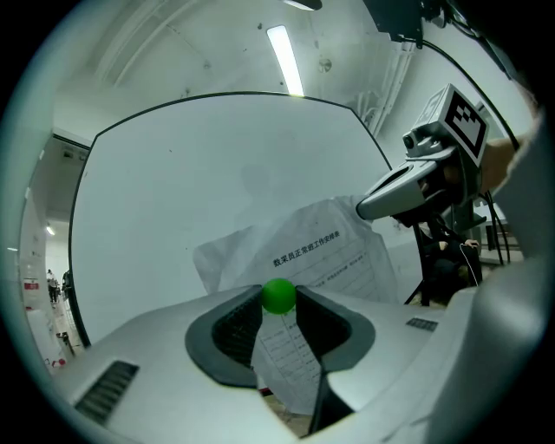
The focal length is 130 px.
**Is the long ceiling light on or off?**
The long ceiling light is on.

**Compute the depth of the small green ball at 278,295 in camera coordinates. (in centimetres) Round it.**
approx. 10 centimetres

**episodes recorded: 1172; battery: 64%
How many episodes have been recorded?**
1172 episodes have been recorded.

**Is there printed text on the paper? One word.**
Yes

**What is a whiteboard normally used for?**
It is used for writing or drawing with erasable markers.

